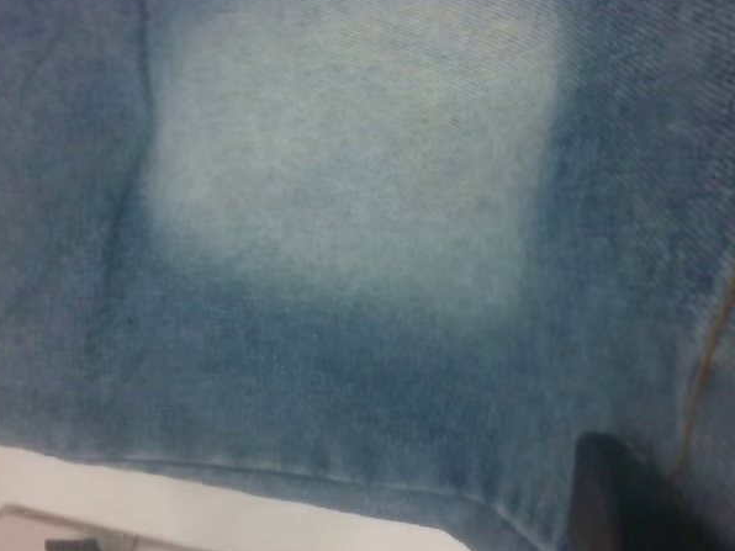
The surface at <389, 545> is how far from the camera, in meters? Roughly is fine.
~0.30m
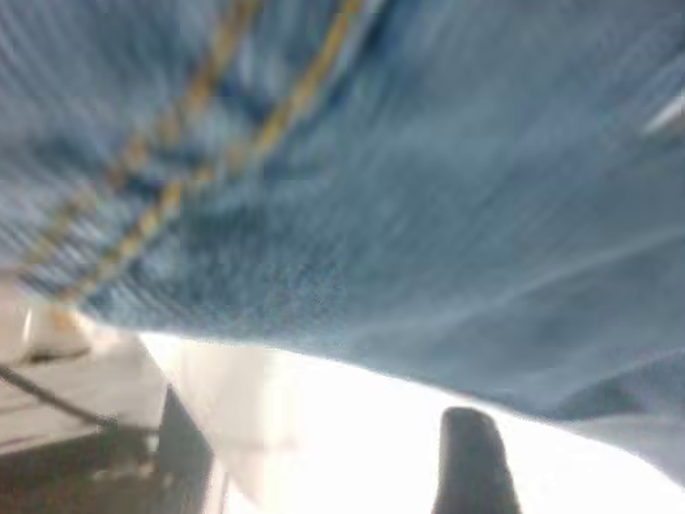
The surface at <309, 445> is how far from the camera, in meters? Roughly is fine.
~0.40m
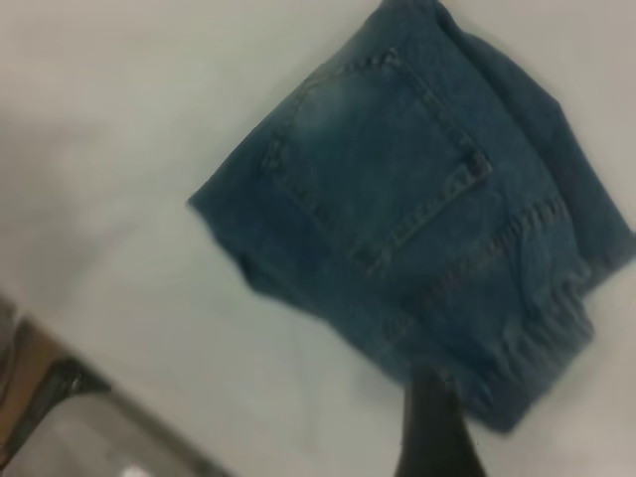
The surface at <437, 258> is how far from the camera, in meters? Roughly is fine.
~0.42m
